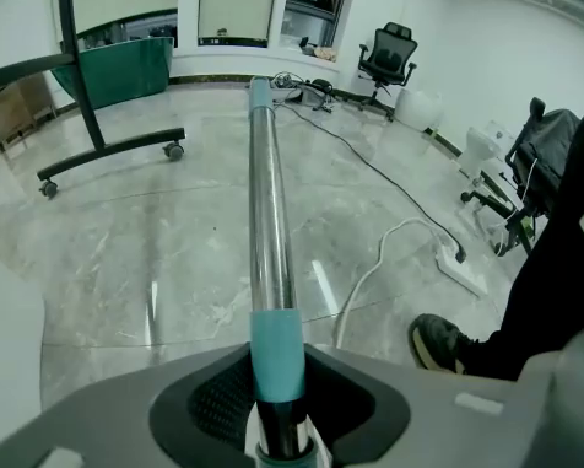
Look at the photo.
Is it pixel (173,312) or pixel (335,238) that's farther from the camera? Return JSON.
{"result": "pixel (335,238)"}

If I drew a straight line from pixel (162,332) to pixel (335,238), how long would it be? Use centimeters. No need to be exact. Return JSON.
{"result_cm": 42}

How far away does pixel (162,332) sit from the point where this was shot? Use centimeters. No need to be exact. Return JSON.
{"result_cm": 24}

So how far away from us is pixel (188,313) in this picture? Use centimeters. No need to be exact. Return JSON.
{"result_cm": 27}

camera to pixel (220,224) distance pls
Use centimeters. No need to be exact. Return JSON.
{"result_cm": 41}

Work out how far pixel (443,290) is from the camera's viewpoint. Use centimeters. No need to be exact. Return JSON.
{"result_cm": 44}

What's the depth to pixel (314,338)? Use centimeters. No need to be exact. Return JSON.
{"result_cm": 30}

